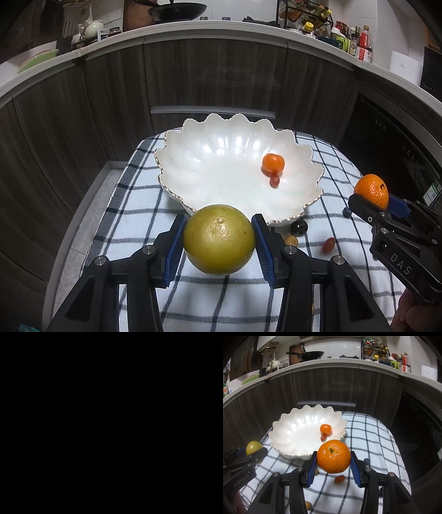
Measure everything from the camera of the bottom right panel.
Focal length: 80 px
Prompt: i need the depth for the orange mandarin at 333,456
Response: 9.2 cm, roughly.

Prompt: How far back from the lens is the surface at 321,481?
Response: About 19.3 cm.

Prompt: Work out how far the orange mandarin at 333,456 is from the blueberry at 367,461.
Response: 17.2 cm or so.

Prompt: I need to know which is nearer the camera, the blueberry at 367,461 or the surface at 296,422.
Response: That would be the blueberry at 367,461.

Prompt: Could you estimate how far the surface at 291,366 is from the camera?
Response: I'd say 51.6 cm.

